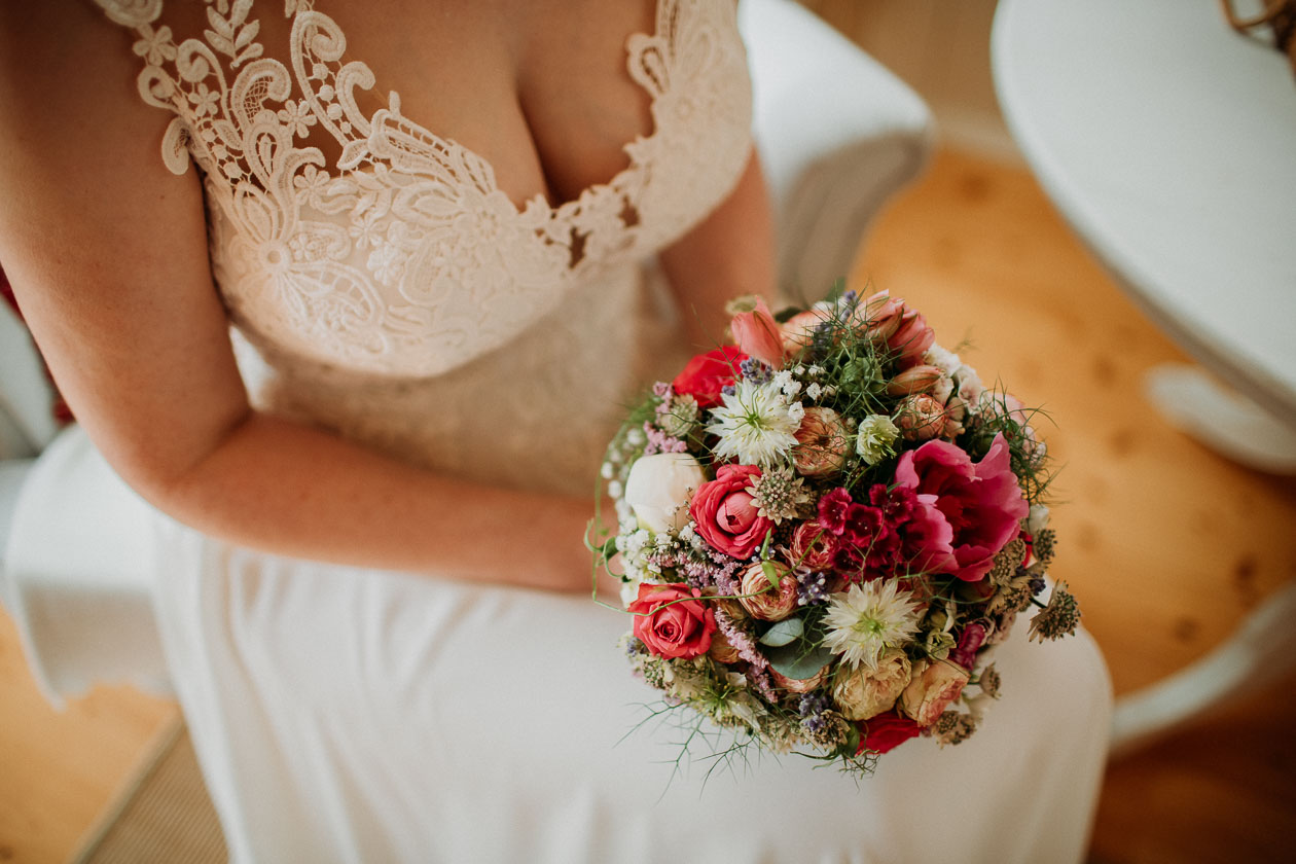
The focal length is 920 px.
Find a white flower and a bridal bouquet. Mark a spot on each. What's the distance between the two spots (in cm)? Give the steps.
White flower: pixel (870, 622), depth: about 44.2 cm
Bridal bouquet: pixel (830, 534), depth: about 44.5 cm
Offset in the image plane: about 4.6 cm
Depth offset = 44.5 - 44.2 = 0.3 cm
Distance = sqrt(offset in the image plane^2 + depth offset^2) = sqrt(4.6^2 + 0.3^2) = 4.6 cm
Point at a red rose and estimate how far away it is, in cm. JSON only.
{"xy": [730, 512], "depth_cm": 45.2}
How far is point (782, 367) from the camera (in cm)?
48.9
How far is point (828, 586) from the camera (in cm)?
45.8
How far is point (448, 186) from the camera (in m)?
0.556
